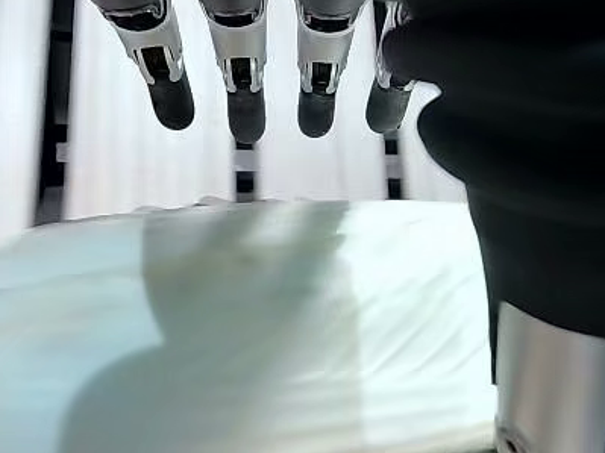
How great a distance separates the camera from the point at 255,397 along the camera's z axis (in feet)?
0.504

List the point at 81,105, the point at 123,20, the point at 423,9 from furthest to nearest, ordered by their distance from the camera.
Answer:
the point at 81,105 > the point at 123,20 > the point at 423,9

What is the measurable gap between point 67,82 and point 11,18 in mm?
37

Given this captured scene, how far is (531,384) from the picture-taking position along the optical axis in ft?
0.241

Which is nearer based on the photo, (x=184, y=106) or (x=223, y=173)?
(x=184, y=106)

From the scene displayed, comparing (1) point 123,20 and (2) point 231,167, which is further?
(2) point 231,167

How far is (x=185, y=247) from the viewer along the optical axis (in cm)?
16.0

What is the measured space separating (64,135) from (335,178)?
0.453 ft

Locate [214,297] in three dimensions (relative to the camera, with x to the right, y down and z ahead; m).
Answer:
(-0.030, 0.024, 0.158)

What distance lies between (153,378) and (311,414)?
0.053 metres

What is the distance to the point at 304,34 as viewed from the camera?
150mm

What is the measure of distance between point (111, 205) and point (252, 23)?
0.371 feet

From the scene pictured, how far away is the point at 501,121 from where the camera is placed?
59 millimetres

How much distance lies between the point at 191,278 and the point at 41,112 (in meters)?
0.119

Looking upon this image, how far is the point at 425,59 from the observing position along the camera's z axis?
0.209 ft

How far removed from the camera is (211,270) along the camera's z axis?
160 millimetres

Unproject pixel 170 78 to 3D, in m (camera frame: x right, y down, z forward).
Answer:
(-0.041, -0.047, 0.148)

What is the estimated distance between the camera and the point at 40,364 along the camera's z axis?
0.139 metres

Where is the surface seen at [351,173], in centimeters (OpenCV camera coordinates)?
(2.7, -3.0, 26.9)

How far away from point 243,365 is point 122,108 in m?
0.143

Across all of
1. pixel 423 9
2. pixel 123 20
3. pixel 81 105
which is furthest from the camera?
pixel 81 105

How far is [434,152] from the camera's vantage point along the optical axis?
7.1 centimetres
